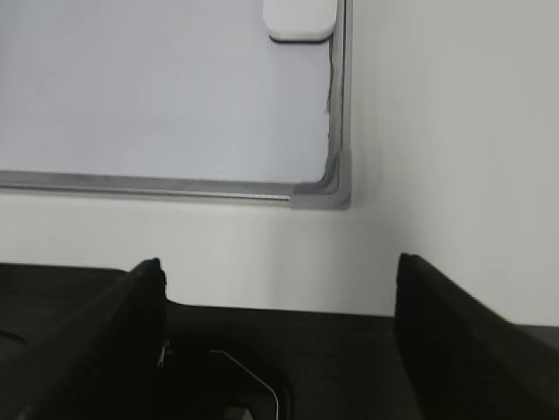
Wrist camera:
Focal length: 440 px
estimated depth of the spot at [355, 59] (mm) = 368
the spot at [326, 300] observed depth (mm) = 318
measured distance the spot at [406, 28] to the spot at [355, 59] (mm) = 54
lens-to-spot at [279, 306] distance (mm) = 319
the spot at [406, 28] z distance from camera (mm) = 373
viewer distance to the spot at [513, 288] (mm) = 313
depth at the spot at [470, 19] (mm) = 372
